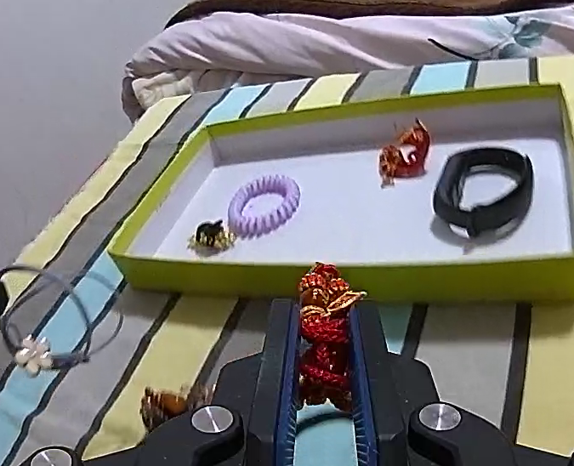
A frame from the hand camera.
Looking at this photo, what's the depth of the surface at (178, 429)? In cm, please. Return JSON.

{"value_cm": 7.5}

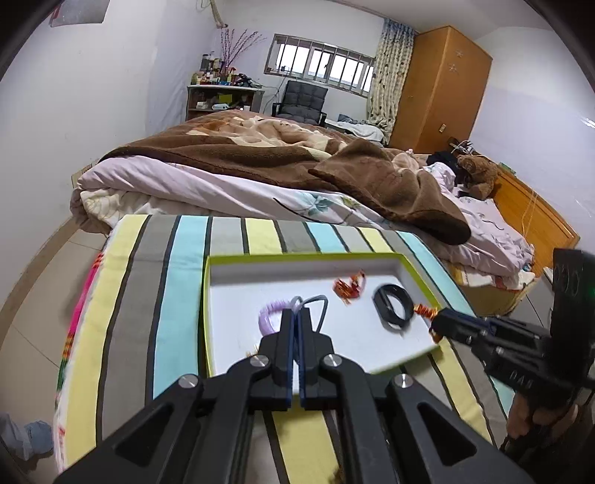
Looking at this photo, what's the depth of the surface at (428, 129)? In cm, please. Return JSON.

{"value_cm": 153.6}

